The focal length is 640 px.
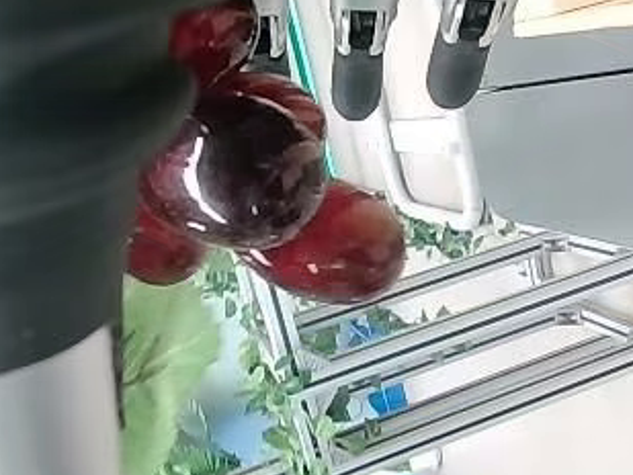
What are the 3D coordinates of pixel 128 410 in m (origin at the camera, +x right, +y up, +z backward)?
(-0.033, -0.030, -0.109)

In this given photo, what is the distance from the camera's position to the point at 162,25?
2.38 inches

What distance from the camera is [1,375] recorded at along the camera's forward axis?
0.207 feet

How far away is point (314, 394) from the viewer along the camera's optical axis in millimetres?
960

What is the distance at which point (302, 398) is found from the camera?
949 millimetres

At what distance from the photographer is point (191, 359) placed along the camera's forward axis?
0.420 feet

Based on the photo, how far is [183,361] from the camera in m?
0.126

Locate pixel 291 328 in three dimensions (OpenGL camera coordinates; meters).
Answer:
(-0.038, -0.139, -0.968)

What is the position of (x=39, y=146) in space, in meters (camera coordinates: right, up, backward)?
(-0.024, 0.008, -0.054)

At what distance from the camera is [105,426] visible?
7.6cm

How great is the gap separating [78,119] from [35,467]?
4.0 centimetres

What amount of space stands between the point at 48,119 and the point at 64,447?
3.9cm

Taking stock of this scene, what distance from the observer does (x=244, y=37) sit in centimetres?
12.8

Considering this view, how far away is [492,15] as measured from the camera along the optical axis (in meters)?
0.152
